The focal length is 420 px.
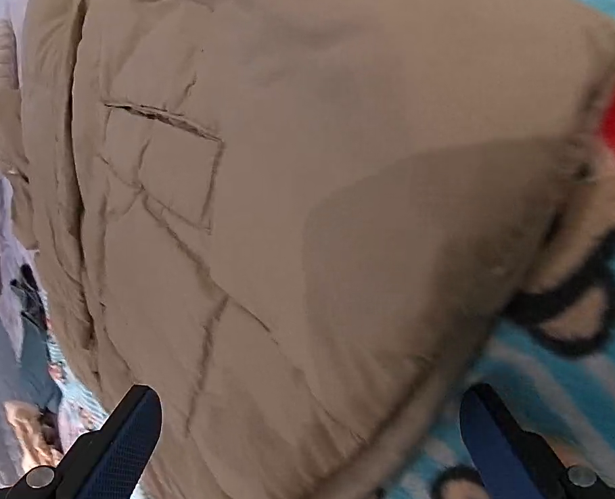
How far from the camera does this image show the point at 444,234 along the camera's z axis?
0.077m

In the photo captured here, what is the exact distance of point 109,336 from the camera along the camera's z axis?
312mm

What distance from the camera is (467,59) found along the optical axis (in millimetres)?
66

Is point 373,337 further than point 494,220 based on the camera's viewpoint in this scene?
Yes

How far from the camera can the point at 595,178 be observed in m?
0.068

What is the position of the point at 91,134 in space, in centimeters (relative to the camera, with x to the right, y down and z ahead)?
(-13.8, -7.6, 23.7)

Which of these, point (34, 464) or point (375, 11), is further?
point (34, 464)

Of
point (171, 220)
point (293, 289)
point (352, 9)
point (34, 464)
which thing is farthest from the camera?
point (34, 464)

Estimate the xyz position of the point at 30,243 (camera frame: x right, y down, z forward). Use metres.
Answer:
(-0.385, -0.016, 0.487)

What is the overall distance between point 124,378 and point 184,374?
14.7cm

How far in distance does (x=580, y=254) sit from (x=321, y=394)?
0.077m

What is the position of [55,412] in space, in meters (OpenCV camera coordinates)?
(-0.808, 0.505, 1.076)

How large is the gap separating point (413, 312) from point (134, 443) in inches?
2.87

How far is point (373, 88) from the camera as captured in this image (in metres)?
0.082

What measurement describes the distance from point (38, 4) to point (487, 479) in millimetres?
446

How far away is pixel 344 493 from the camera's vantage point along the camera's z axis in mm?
118

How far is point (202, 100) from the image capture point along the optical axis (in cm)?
13.1

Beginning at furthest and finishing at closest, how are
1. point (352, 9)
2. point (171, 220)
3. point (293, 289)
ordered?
point (171, 220)
point (293, 289)
point (352, 9)

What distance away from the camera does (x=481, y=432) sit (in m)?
0.085

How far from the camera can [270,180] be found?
111 mm

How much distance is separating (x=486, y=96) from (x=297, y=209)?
0.180ft

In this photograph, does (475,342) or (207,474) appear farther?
(207,474)

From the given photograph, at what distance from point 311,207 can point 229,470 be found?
130 mm
